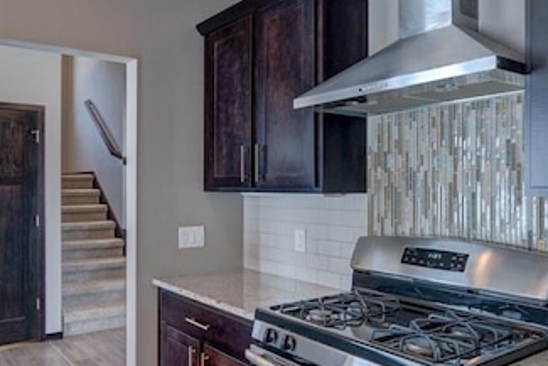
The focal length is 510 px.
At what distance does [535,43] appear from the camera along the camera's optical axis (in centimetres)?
169

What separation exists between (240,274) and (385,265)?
3.23 feet

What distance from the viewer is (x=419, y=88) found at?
6.11ft

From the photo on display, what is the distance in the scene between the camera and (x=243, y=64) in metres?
2.72

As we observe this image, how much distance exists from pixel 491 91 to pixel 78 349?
3.70 meters

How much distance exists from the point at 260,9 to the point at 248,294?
1409mm

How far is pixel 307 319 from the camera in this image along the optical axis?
1.91m

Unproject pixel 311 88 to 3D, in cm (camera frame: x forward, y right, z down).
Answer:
(234, 15, -42)

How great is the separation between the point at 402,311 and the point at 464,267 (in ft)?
0.95

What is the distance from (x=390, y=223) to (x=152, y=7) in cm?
172

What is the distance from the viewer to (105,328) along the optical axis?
4710mm

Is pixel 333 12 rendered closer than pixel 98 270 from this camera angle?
Yes

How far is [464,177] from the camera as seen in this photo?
85.4 inches

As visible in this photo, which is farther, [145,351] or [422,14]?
[145,351]

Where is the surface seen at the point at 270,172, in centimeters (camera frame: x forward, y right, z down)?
(255, -3, -5)

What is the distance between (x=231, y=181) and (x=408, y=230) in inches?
36.9

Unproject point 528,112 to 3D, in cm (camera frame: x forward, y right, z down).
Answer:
(171, 76, -21)

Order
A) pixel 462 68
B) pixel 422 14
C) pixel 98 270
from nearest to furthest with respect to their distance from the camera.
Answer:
pixel 462 68
pixel 422 14
pixel 98 270

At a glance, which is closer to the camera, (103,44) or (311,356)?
(311,356)

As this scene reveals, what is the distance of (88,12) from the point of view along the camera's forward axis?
8.42 ft

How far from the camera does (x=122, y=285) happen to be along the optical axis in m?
5.06

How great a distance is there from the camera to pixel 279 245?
2.99 metres

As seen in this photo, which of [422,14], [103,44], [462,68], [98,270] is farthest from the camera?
[98,270]
